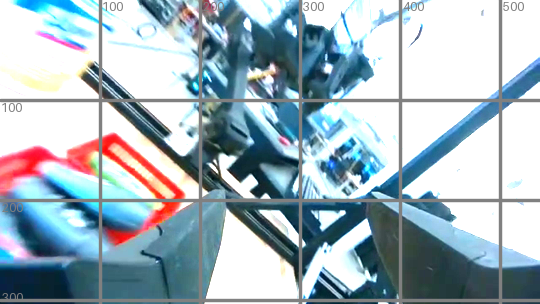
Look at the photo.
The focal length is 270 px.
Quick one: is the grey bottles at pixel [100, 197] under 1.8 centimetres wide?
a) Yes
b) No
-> b) No
